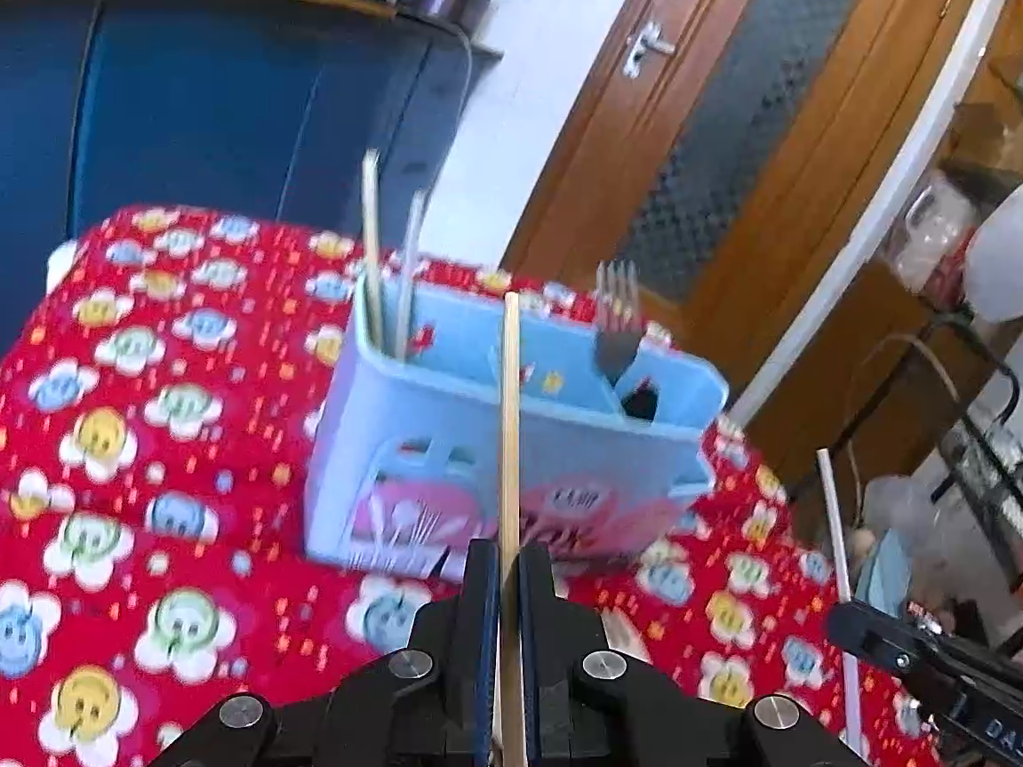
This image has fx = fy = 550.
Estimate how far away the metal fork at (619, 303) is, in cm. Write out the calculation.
Physical span: about 5.7 cm
Edge pixels: (619, 261), (619, 379)
Apparent span = 379 - 261 = 118 px
Depth = focal length * physical span / apparent span = 550 * 5.7 / 118 = 26.6 cm
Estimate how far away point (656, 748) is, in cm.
5.9
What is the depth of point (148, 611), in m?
0.167
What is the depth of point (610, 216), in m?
1.477
